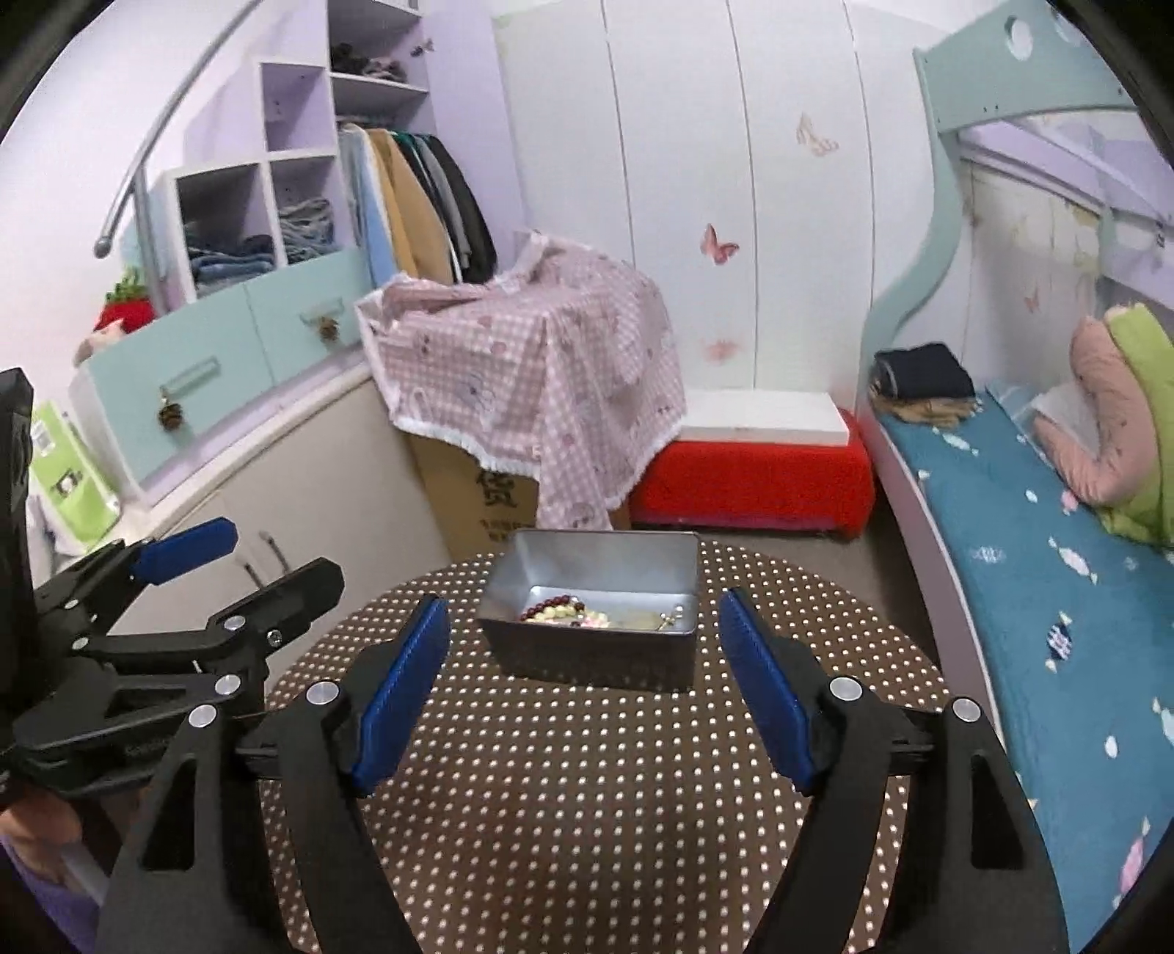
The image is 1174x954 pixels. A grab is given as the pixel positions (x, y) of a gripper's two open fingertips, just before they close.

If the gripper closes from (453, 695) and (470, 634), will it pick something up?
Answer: No

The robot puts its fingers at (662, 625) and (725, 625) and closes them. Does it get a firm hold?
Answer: Yes

